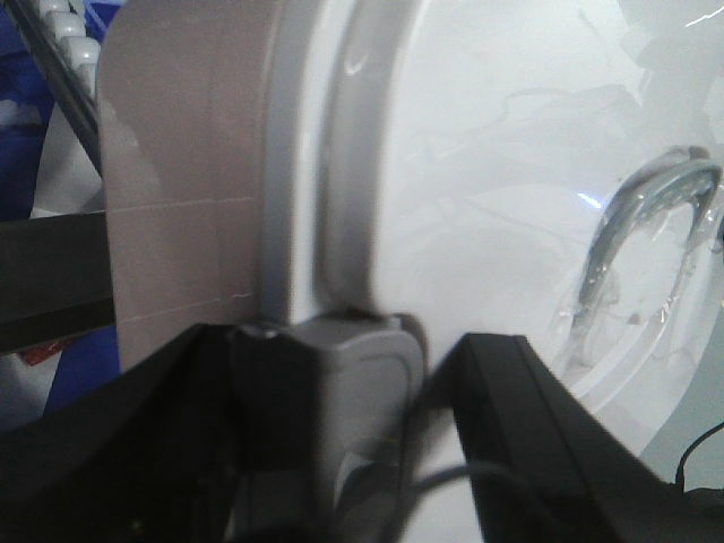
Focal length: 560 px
I'm wondering how far the spot at (647,152) is from the glossy lid @ (475,170).
[A] 55 millimeters
[B] 39 millimeters
[C] 28 millimeters
[D] 77 millimeters

D

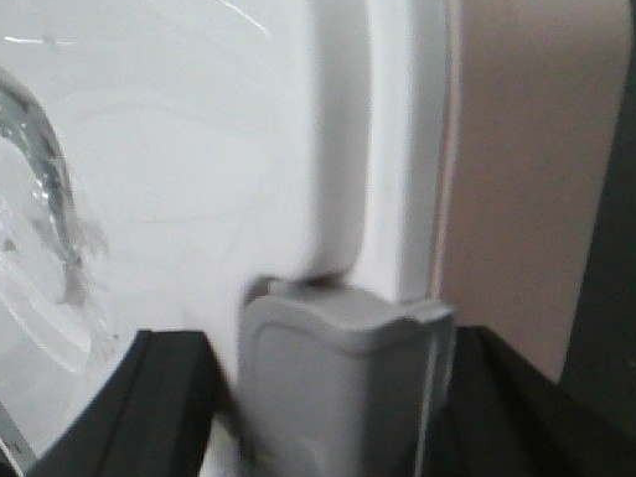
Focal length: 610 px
I'm wondering how far the spot at (332,233) is from the grey latch @ (329,409).
[A] 112 millimeters
[B] 52 millimeters
[C] 24 millimeters

C

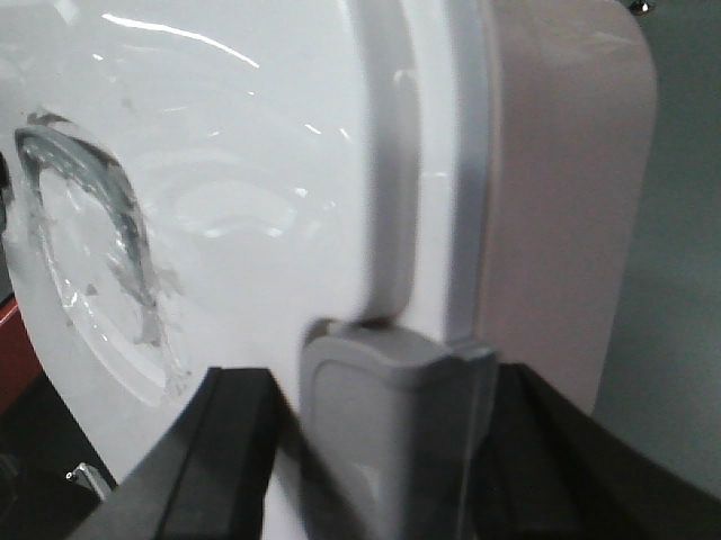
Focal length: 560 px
I'm wondering how far the spot at (341,388) is from the glossy lid @ (247,168).
[A] 91 millimeters
[B] 46 millimeters
[C] 361 millimeters
[D] 182 millimeters

B

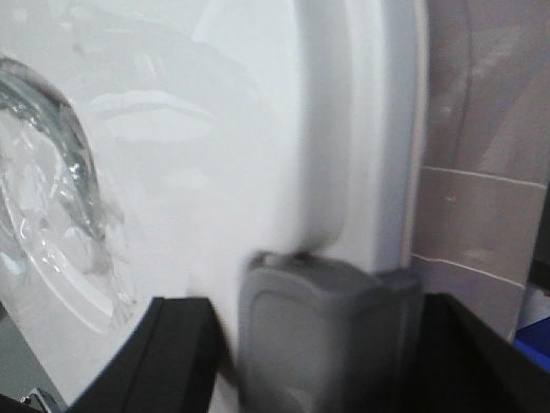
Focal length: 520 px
I'm wondering how far the spot at (252,324) is from the white bin @ (222,110).
[A] 22 millimeters
[B] 39 millimeters

B

